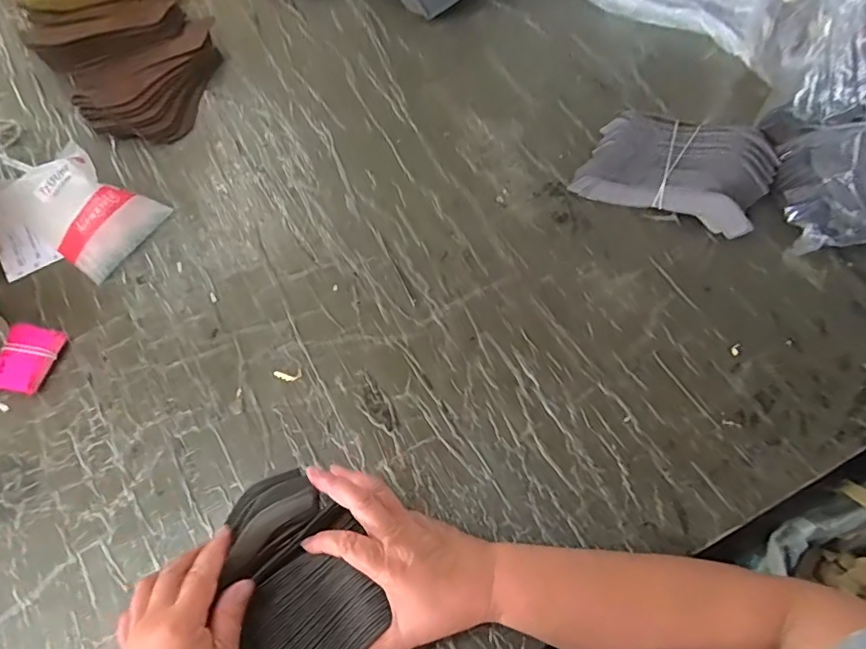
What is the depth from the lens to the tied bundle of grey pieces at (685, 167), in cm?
57.5
